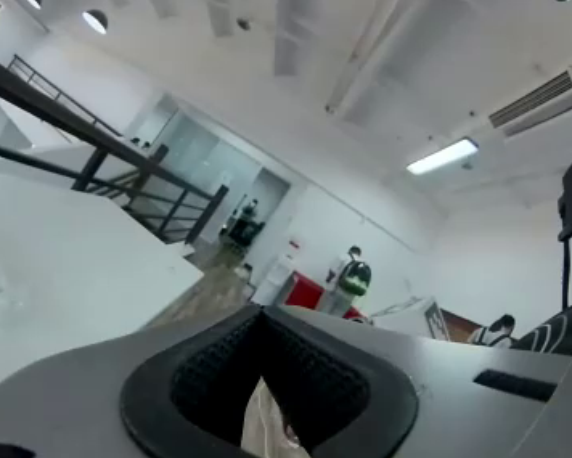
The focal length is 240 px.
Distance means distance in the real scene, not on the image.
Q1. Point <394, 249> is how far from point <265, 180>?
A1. 361 centimetres

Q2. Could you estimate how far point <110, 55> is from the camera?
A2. 385 centimetres

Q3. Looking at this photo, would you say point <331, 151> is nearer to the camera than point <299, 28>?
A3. No

